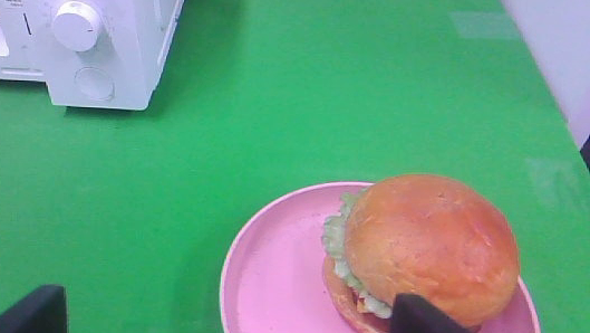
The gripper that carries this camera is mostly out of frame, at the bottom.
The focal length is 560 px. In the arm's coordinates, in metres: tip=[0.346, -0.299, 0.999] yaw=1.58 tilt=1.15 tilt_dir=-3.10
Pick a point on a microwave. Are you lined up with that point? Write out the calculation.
Microwave: at (116, 13)
Where the gripper would land if lowered straight down: below the image
Gap right in the image: about -0.094 m
Gap up in the image: about 0.354 m
Image right, in the arm's axes = (cos(yaw), sin(yaw)) = (cos(1.58), sin(1.58)) = (-0.009, 1.000)
Image up, in the arm's axes = (-sin(yaw), cos(yaw)) = (-1.000, -0.009)
Move = gap right * image right + gap up * image up = -0.094 * (-0.009, 1.000) + 0.354 * (-1.000, -0.009) = (-0.353, -0.097) m
Target = tip + move = (0.346, -0.299) + (-0.353, -0.097) = (-0.007, -0.396) m
Distance to move = sqrt((-0.353)^2 + (-0.097)^2) = 0.366 m
Lined up (within 0.02 m)? 0.366 >= 0.02, so no
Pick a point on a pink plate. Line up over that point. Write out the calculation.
Pink plate: at (290, 325)
Where the gripper would land if lowered straight down: below the image
Gap right in the image: about 0.030 m
Gap up in the image: about 0.136 m
Image right, in the arm's axes = (cos(yaw), sin(yaw)) = (cos(1.58), sin(1.58)) = (-0.009, 1.000)
Image up, in the arm's axes = (-sin(yaw), cos(yaw)) = (-1.000, -0.009)
Move = gap right * image right + gap up * image up = 0.030 * (-0.009, 1.000) + 0.136 * (-1.000, -0.009) = (-0.136, 0.029) m
Target = tip + move = (0.346, -0.299) + (-0.136, 0.029) = (0.210, -0.270) m
Distance to move = sqrt((-0.136)^2 + 0.029^2) = 0.139 m
Already lined up (within 0.02 m)? 0.139 >= 0.02, so no
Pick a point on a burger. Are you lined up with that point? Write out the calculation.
Burger: at (429, 255)
Where the gripper would land if lowered straight down: below the image
Gap right in the image: about 0.107 m
Gap up in the image: about 0.130 m
Image right, in the arm's axes = (cos(yaw), sin(yaw)) = (cos(1.58), sin(1.58)) = (-0.009, 1.000)
Image up, in the arm's axes = (-sin(yaw), cos(yaw)) = (-1.000, -0.009)
Move = gap right * image right + gap up * image up = 0.107 * (-0.009, 1.000) + 0.130 * (-1.000, -0.009) = (-0.131, 0.106) m
Target = tip + move = (0.346, -0.299) + (-0.131, 0.106) = (0.215, -0.193) m
Distance to move = sqrt((-0.131)^2 + 0.106^2) = 0.169 m
Lined up (within 0.02 m)? 0.169 >= 0.02, so no
